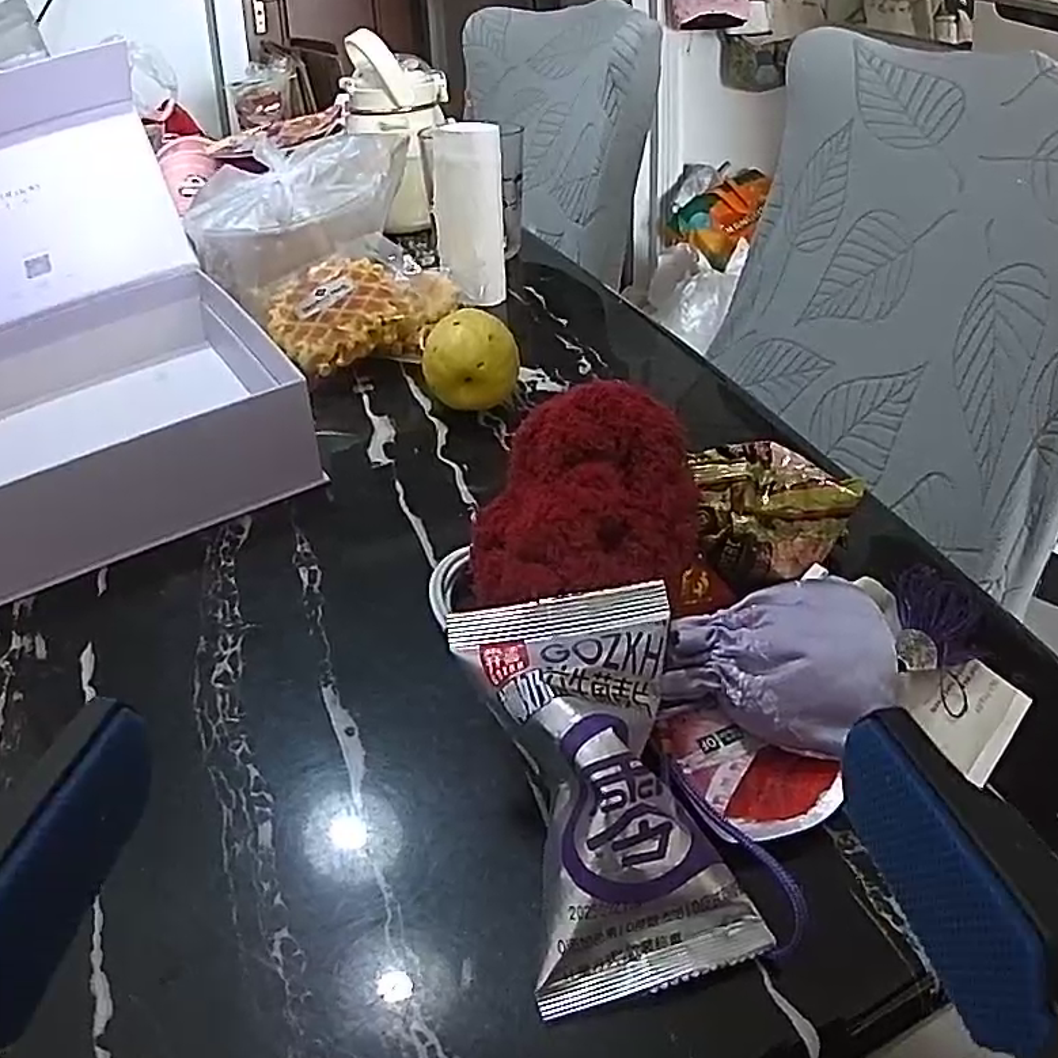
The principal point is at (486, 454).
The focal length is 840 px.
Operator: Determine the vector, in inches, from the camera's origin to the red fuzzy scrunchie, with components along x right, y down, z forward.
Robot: (1.3, 0.4, 10.7)
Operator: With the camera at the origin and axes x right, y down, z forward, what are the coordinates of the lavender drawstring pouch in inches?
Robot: (3.6, 2.4, 9.6)
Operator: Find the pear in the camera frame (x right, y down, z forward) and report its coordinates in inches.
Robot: (-0.3, -2.2, 17.1)
